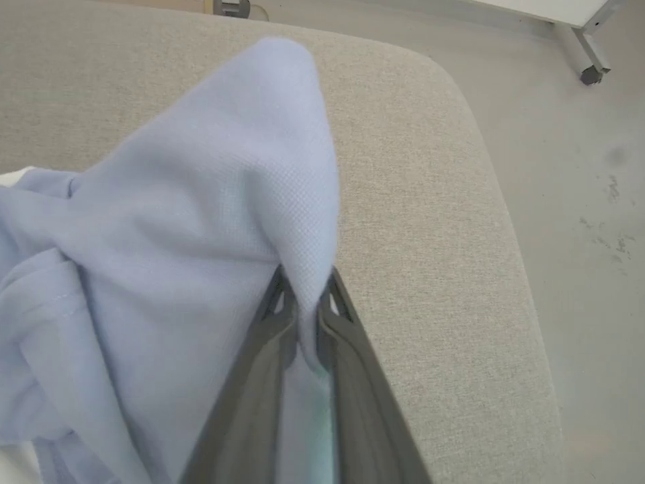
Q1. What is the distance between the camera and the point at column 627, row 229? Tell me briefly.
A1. It's 971 millimeters away.

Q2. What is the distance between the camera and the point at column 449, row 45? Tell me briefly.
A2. It's 1033 millimeters away.

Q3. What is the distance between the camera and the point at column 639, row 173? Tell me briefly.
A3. It's 1075 millimeters away.

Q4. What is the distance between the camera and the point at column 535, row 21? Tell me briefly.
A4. It's 1229 millimeters away.

